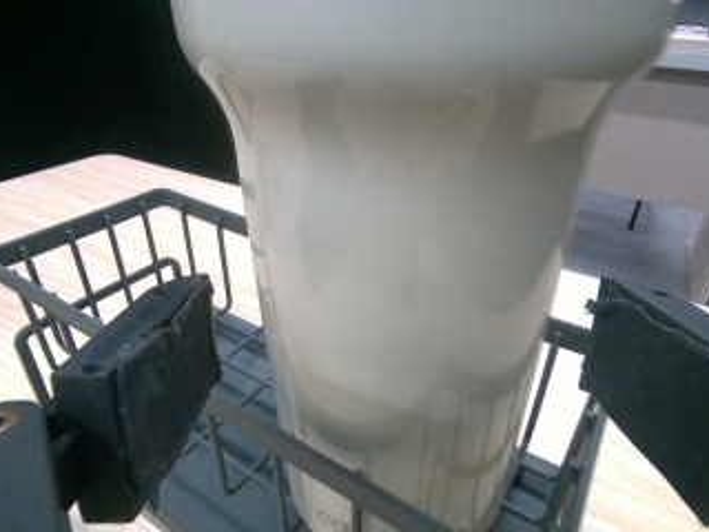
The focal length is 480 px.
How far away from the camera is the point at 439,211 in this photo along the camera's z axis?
8.2cm

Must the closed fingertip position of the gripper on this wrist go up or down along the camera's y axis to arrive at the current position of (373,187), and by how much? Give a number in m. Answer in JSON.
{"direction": "up", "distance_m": 0.020}

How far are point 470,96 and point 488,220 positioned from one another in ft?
0.076

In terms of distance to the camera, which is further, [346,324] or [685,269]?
[685,269]

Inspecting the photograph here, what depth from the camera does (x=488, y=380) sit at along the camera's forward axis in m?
0.106

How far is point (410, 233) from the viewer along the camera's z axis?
3.32 inches

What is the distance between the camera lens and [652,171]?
1318mm

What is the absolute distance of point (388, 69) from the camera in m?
0.067

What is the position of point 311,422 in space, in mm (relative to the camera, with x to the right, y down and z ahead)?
(-11, 39, 121)

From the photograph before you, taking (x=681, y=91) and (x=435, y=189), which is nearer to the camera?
(x=435, y=189)

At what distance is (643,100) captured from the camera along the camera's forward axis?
48.85 inches

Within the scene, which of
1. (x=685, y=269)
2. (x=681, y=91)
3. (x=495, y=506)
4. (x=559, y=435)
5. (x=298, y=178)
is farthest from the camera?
(x=685, y=269)

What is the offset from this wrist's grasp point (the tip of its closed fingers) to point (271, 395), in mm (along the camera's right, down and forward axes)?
(-48, 54, 113)

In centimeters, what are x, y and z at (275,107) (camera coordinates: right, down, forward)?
(-1.3, -2.6, 7.9)

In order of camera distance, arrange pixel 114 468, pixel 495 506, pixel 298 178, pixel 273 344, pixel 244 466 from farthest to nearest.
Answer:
pixel 244 466 → pixel 495 506 → pixel 273 344 → pixel 298 178 → pixel 114 468

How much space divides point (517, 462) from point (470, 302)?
121mm

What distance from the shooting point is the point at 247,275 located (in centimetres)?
37.3

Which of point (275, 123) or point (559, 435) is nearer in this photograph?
point (275, 123)

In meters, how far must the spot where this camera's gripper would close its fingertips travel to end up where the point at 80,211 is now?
0.447

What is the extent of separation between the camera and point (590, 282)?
1.245ft

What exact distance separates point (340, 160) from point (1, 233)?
0.455 m

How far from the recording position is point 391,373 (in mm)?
101

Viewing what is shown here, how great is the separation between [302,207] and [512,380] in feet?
0.208

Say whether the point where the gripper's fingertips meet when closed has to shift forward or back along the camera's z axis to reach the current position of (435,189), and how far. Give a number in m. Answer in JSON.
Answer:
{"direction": "back", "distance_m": 0.033}

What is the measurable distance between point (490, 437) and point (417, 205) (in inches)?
2.67

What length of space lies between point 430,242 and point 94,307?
21.2 cm

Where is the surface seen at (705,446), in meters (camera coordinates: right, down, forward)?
(0.050, 0.026, 0.068)
